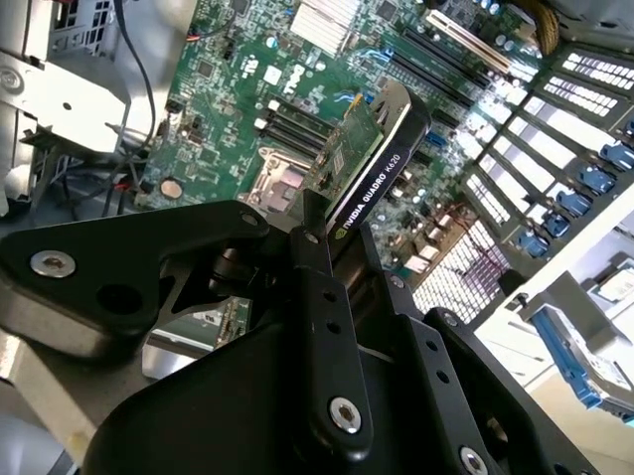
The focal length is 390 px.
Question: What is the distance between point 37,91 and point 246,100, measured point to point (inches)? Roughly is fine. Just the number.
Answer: 6

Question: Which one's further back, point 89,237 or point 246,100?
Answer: point 246,100

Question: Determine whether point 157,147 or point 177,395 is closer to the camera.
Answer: point 177,395

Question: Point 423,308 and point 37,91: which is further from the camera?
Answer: point 423,308

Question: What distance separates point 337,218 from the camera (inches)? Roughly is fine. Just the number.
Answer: 5

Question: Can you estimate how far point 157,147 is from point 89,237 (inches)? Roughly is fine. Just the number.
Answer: 13

